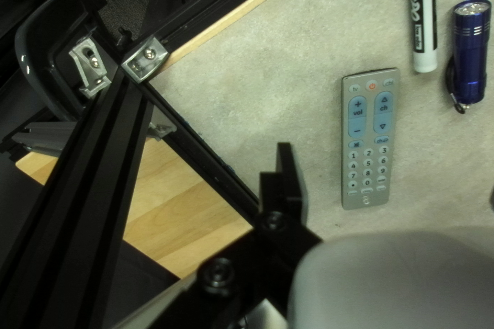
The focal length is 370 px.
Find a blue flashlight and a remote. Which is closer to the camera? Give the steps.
Blue flashlight: at (470, 52), depth: about 29.4 cm
Remote: at (369, 138), depth: about 33.5 cm
Comparison: 29.4 < 33.5
Closer: blue flashlight
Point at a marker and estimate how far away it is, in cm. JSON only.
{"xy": [424, 13], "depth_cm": 27.6}
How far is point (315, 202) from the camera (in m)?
0.413
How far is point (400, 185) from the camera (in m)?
0.411
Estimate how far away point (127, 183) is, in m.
0.216
